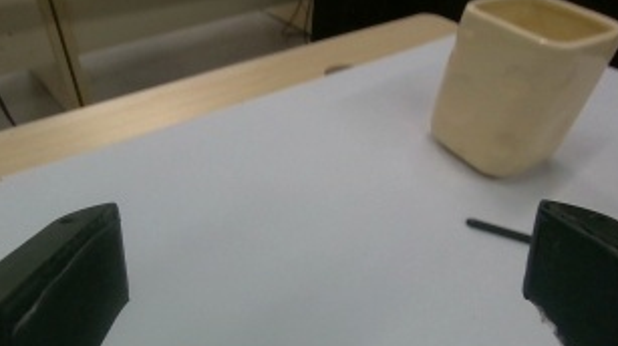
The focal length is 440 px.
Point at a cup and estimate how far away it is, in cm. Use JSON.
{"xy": [534, 45], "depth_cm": 26.5}
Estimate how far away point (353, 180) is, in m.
0.326
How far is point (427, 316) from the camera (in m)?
0.242
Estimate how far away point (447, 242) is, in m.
0.284
